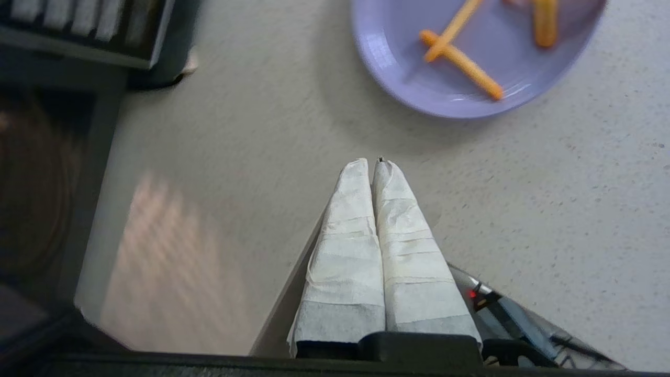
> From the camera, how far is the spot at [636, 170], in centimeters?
29.7 centimeters.
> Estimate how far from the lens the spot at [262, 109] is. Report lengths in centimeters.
37.6 centimeters.
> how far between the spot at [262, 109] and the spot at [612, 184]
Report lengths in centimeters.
35.1 centimeters.
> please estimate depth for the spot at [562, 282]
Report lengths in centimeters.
32.7 centimeters.
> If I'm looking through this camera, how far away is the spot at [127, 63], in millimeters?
331 millimeters.
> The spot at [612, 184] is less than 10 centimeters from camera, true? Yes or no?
No.
